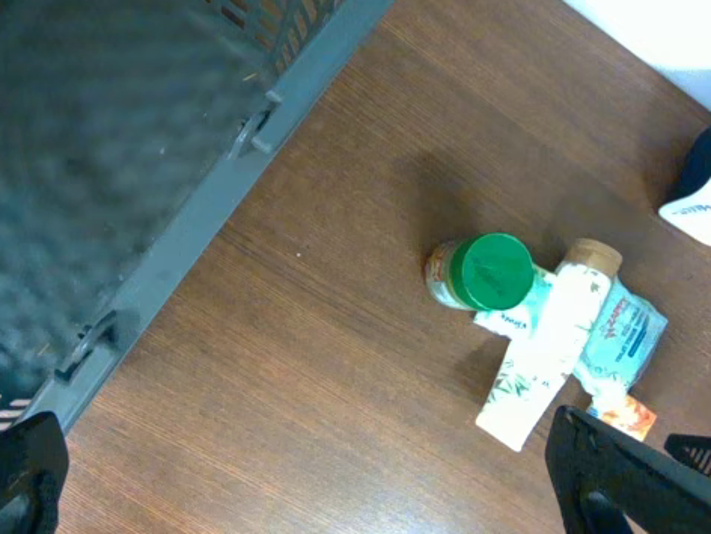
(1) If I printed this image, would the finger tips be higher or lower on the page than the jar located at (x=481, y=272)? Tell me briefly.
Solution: In the image, the finger tips appear lower than the jar located at (x=481, y=272).
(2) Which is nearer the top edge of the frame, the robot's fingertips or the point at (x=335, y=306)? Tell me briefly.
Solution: The point at (x=335, y=306) is nearer the top of the frame than the robot's fingertips.
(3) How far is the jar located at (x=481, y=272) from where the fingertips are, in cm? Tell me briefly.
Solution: Approximately 34.2 cm.
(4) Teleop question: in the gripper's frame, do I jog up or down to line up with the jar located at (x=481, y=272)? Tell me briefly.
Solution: It's down in the gripper's frame.
